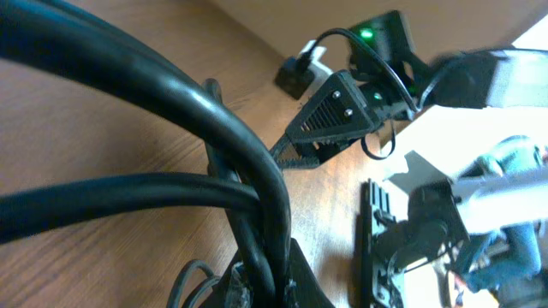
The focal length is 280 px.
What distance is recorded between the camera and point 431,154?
2428mm

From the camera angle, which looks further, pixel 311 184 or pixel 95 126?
pixel 311 184

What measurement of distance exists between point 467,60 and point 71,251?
43.7 centimetres

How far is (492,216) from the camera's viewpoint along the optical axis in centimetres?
35.7

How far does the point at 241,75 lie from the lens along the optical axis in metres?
0.647

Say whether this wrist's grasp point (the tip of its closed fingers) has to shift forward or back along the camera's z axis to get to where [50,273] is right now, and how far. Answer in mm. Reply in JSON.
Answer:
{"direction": "forward", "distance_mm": 136}

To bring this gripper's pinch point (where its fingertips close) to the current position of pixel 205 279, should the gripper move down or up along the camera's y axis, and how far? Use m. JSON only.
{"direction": "down", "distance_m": 0.098}

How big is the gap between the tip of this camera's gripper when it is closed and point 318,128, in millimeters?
192

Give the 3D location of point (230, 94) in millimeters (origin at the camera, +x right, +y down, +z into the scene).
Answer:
(-90, -124, 570)

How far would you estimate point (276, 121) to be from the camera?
0.600 metres

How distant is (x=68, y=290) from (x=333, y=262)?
328 millimetres

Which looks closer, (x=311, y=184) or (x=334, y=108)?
(x=334, y=108)

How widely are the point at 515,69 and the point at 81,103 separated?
507 mm

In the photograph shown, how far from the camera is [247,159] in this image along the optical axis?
6.1cm

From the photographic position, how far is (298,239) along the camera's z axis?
16.21 inches

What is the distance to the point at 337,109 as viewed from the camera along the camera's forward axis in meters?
0.275

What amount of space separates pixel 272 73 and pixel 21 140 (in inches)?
22.71

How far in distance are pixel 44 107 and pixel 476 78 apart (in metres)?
0.490

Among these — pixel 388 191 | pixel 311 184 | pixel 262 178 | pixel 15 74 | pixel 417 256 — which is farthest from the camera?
pixel 388 191

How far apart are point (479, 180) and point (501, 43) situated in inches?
22.47

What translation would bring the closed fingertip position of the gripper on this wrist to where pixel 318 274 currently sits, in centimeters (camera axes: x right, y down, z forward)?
(6.2, 13.4, 29.5)

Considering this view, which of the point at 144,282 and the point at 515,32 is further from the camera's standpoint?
the point at 515,32

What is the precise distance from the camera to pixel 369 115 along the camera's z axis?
27.3 centimetres

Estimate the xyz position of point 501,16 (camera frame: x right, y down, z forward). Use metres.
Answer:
(0.572, -0.349, 0.695)

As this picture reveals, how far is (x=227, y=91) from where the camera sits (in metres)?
0.571

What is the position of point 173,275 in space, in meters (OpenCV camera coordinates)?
(-0.104, 0.124, 0.284)

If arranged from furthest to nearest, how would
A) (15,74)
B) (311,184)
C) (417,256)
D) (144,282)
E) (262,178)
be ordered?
(311,184) → (417,256) → (15,74) → (144,282) → (262,178)
